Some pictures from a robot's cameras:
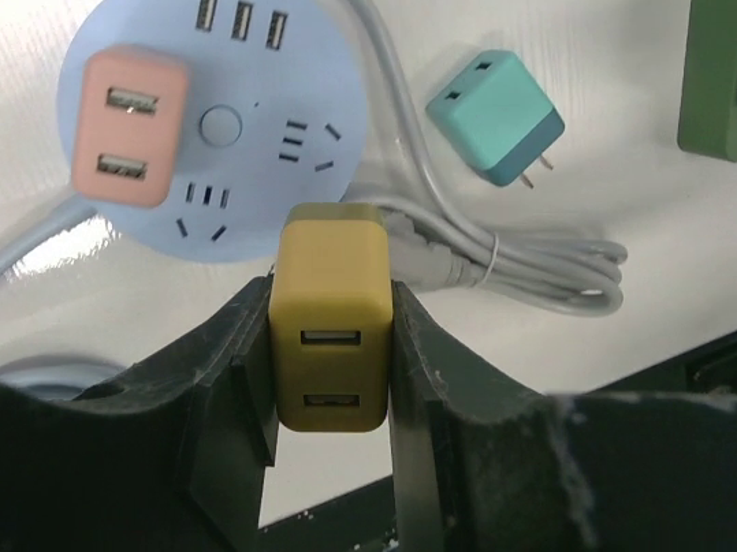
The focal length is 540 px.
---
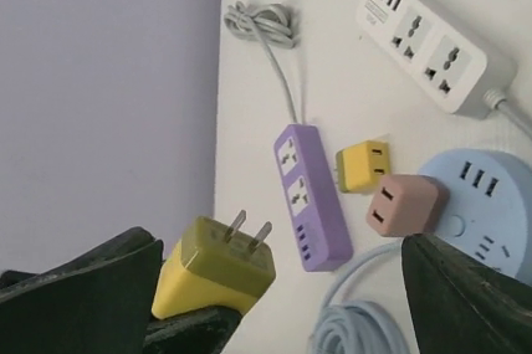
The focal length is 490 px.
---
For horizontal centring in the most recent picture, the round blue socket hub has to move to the left.
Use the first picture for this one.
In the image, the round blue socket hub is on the left.
